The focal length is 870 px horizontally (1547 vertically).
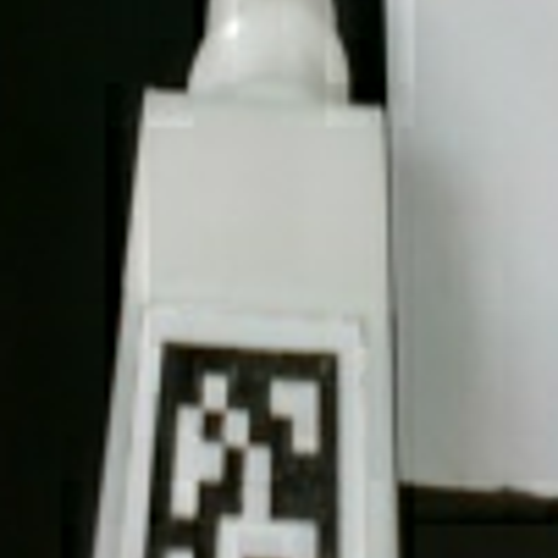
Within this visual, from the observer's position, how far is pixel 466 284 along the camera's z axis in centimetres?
13.9

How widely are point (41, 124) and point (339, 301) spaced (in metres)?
0.071

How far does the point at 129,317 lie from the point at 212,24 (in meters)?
0.039

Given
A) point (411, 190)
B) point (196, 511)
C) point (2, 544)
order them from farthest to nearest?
point (411, 190) → point (2, 544) → point (196, 511)

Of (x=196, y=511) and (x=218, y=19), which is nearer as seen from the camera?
(x=196, y=511)

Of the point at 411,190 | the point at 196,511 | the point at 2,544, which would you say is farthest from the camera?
the point at 411,190

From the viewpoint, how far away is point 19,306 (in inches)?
5.33

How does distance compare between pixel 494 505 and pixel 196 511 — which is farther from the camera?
pixel 494 505

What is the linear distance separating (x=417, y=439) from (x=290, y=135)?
3.5cm

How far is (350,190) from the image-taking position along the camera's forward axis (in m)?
0.106

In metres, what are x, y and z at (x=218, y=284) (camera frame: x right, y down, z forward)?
(-0.007, 0.000, 0.100)

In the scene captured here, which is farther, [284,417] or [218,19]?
[218,19]

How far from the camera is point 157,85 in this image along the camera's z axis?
154 mm

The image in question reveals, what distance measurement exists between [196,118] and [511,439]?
0.177ft

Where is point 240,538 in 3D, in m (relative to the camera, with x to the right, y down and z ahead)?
(-0.004, 0.015, 0.088)

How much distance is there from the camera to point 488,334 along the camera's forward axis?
135 mm

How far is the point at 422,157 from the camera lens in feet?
0.488

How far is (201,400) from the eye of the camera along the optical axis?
0.309 ft

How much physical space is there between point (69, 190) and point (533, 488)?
7.8 cm

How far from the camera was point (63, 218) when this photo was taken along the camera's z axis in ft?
0.467

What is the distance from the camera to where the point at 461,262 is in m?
0.140

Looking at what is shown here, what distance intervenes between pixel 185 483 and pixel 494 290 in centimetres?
6.6

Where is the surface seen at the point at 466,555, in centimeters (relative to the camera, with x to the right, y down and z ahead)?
(2.6, 2.2, 12.1)
